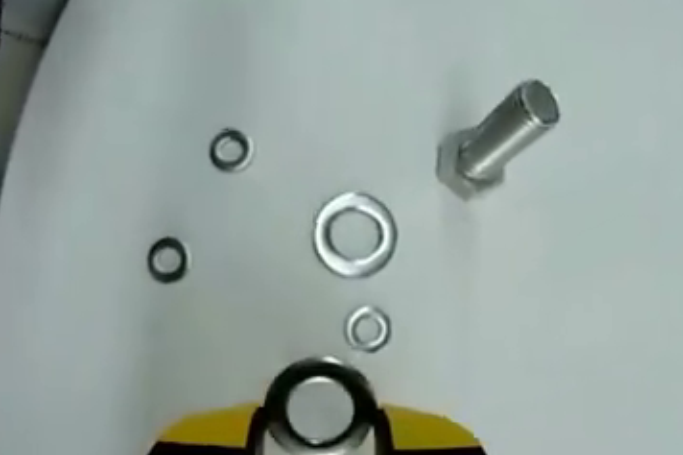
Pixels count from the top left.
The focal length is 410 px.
How far away from the viewer does the small washer seen at [342, 265] sit?
Answer:
0.169 meters
Teleop here, how wide is the small washer seen at [342, 265] so I can set the jaws?
Answer:
0.036 meters
